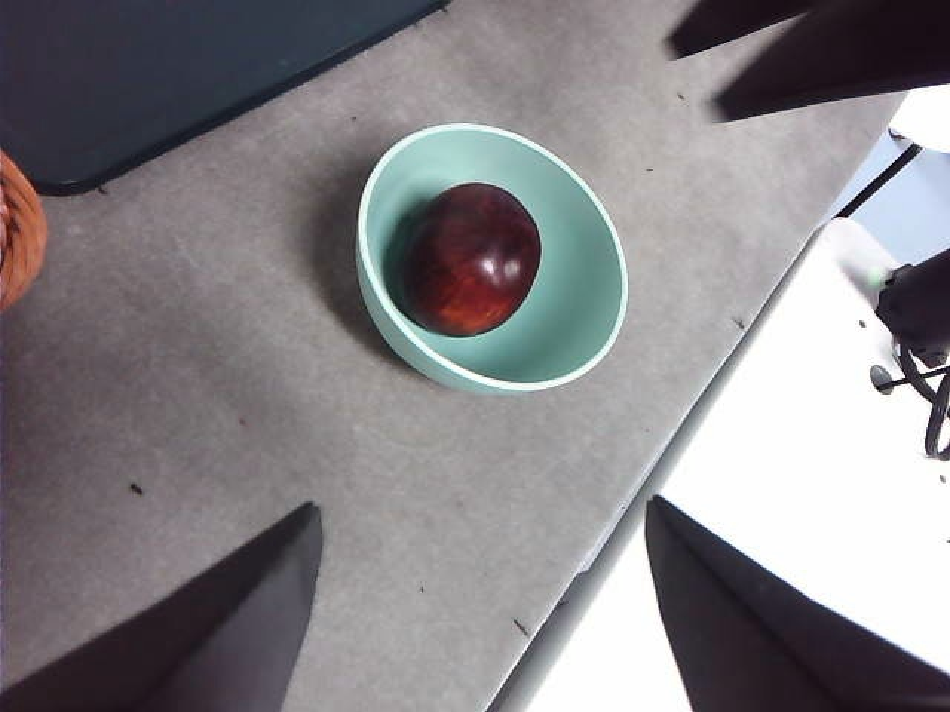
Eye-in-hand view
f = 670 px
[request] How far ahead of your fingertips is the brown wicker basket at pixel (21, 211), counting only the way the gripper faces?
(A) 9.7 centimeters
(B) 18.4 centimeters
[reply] A
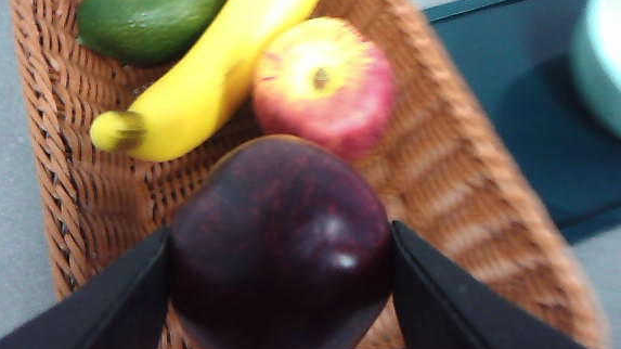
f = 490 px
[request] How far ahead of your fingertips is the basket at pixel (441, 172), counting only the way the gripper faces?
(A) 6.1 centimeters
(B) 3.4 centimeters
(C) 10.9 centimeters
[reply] C
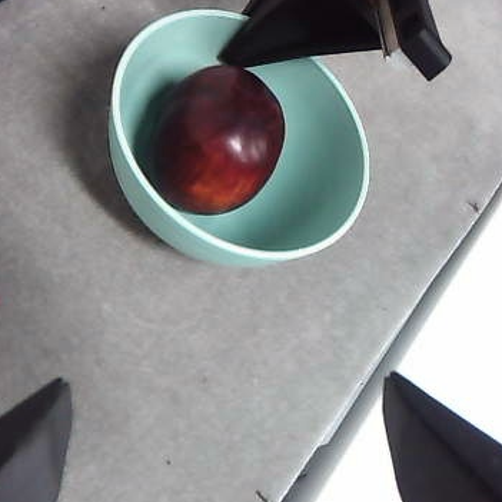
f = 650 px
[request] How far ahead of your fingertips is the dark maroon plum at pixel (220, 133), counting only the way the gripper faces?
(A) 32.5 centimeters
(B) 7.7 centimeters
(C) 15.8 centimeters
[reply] C
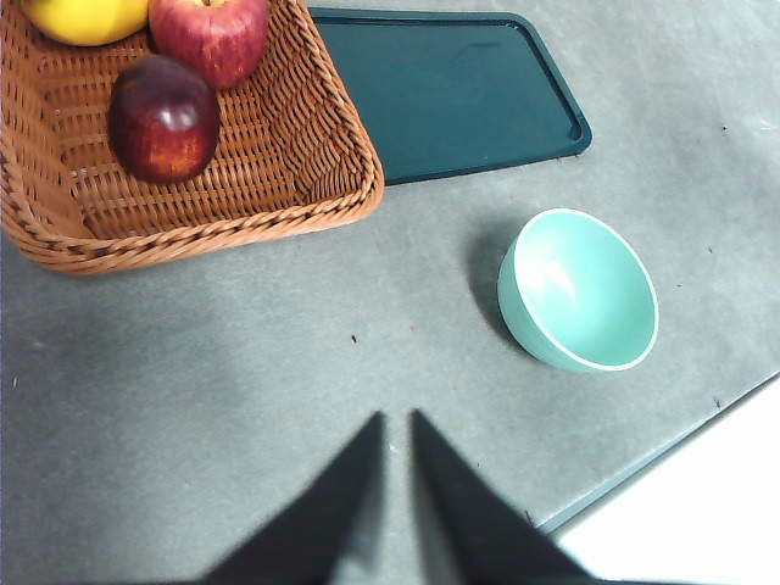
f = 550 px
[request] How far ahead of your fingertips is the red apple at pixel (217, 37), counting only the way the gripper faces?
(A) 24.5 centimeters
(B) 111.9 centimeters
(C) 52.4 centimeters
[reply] A
